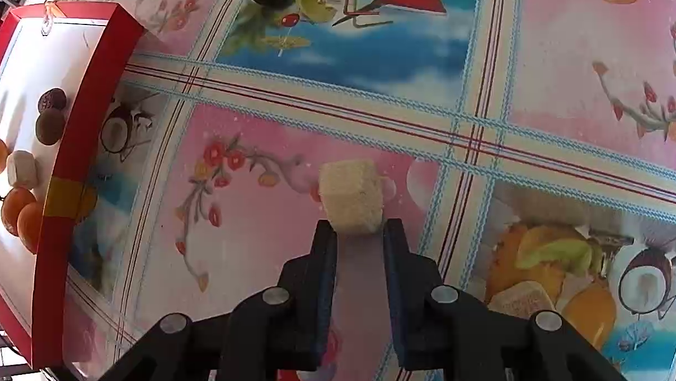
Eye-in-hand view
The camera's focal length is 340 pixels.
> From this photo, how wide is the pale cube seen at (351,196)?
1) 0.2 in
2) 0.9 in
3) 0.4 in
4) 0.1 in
2) 0.9 in
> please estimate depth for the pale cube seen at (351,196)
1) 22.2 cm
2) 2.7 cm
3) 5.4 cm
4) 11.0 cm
4) 11.0 cm
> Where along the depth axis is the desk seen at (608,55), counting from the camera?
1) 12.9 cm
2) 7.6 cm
1) 12.9 cm
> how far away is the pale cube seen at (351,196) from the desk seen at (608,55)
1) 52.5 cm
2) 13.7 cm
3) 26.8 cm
2) 13.7 cm
